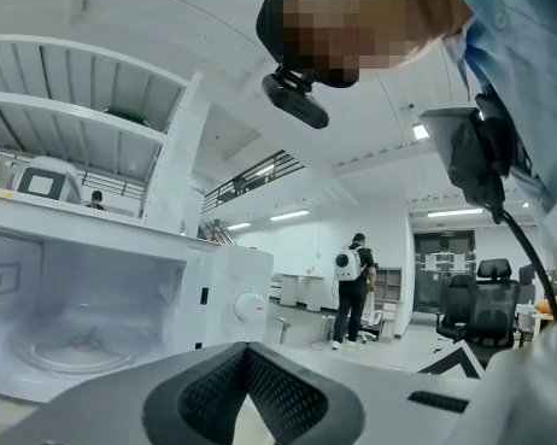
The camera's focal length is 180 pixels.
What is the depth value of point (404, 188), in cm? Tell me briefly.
Point (404, 188) appears at a camera distance of 347.6 centimeters.
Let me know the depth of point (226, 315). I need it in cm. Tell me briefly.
The camera is separated from point (226, 315) by 20.1 centimeters.
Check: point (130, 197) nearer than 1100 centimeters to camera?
yes
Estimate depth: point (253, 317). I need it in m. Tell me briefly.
Seen from the camera, point (253, 317) lies at a depth of 0.213 meters.
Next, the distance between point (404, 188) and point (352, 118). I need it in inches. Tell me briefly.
The vector from point (404, 188) to point (352, 118) has a length of 83.8 inches.
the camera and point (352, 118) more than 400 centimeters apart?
no
